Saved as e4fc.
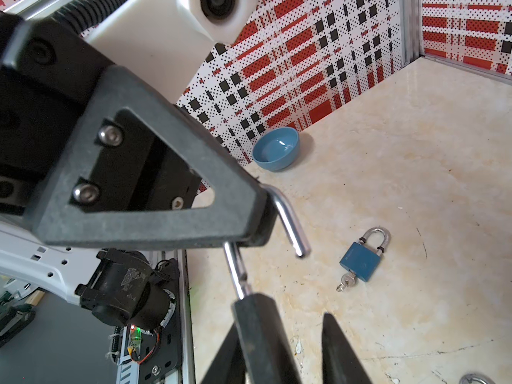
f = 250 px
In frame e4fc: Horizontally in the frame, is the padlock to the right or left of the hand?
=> right
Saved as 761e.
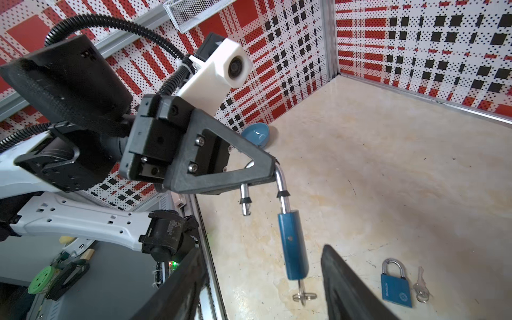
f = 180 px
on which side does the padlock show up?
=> right
